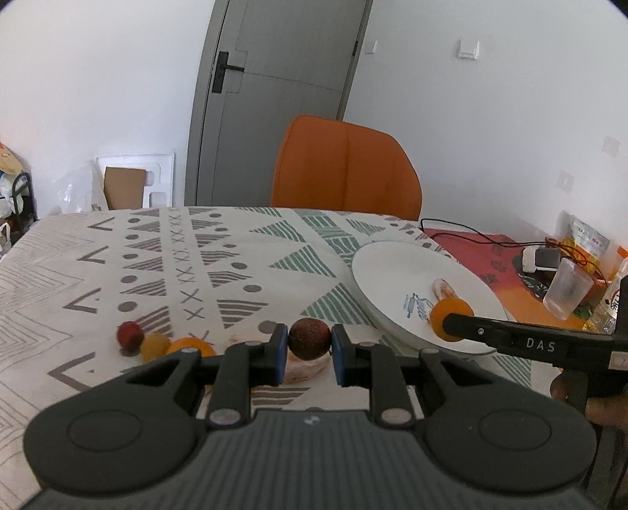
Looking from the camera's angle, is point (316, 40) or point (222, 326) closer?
point (222, 326)

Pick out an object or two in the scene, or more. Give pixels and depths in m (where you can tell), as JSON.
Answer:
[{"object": "clear cup", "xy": [567, 288]}, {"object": "yellow fruit", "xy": [155, 346], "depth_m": 0.188}, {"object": "orange chair", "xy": [345, 168], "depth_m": 0.799}, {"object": "plate", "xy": [392, 270], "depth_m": 0.370}, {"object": "black cable", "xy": [482, 235]}, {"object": "dark brown round fruit", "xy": [309, 338], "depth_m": 0.138}]

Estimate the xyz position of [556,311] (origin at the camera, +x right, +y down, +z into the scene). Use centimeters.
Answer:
(48.1, 9.6, 41.9)

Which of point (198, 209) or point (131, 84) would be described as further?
point (131, 84)

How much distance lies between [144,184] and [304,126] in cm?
112.6

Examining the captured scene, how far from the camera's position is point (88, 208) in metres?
1.104

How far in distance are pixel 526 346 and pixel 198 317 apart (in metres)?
0.257

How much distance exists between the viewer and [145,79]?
1092mm

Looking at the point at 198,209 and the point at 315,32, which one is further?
the point at 315,32

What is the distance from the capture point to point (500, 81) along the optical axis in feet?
2.355

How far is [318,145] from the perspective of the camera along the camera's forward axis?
0.721 metres

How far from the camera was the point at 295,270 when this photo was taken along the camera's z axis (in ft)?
1.127

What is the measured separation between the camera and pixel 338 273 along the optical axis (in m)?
0.360

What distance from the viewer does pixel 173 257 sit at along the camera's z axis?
1.027 feet

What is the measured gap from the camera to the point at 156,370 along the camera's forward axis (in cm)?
7.9

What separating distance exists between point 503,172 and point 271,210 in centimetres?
80.3

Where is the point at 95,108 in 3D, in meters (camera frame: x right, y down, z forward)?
(-1.123, -0.802, 1.043)

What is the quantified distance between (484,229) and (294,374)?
0.941m
